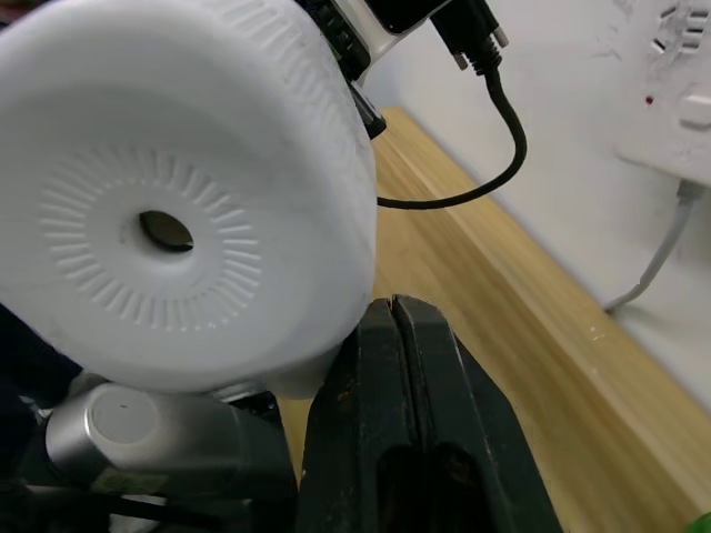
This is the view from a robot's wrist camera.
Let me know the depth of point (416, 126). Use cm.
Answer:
Approximately 68.9 cm.
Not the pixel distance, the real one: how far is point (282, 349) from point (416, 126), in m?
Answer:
Approximately 0.674 m.
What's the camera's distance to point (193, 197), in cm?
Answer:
Approximately 6.0 cm.
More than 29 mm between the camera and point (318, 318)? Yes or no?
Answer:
Yes.
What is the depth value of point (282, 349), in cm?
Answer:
Approximately 6.5 cm.
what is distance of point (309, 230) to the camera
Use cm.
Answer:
Approximately 5.9 cm.
